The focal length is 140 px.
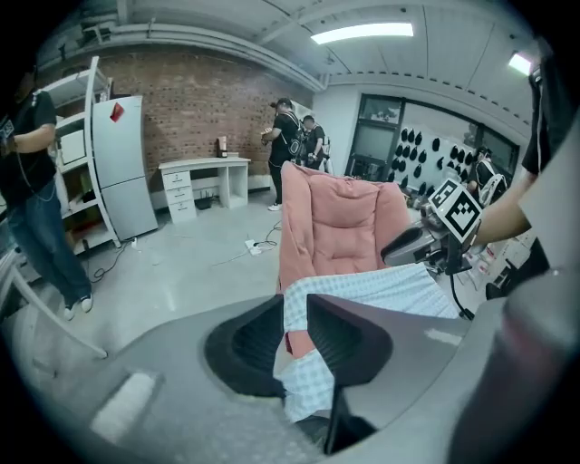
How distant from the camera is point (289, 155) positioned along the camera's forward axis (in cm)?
176.3

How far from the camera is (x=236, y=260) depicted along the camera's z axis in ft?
3.906

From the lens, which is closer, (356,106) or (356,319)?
(356,319)

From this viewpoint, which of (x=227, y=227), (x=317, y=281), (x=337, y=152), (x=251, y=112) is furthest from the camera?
(x=337, y=152)

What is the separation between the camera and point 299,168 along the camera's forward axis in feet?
1.735

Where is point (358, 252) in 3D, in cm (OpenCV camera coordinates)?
(32.5, 12.1, 62.6)

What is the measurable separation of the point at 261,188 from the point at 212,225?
1.609 meters

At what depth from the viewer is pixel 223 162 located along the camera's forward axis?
1621 mm

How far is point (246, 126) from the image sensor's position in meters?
2.051

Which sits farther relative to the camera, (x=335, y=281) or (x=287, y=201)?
(x=287, y=201)

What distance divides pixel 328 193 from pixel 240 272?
948 millimetres

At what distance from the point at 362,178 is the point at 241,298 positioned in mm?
3357

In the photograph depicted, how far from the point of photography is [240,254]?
1.266 meters

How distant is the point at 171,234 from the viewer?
1.308 meters

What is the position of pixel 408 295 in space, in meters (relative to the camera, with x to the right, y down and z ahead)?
(0.388, 0.228, 0.348)

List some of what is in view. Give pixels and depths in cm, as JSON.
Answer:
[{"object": "cloth", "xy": [381, 286], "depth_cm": 35.8}]

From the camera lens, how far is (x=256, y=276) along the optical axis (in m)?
1.076

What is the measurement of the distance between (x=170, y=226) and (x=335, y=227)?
6.330 feet
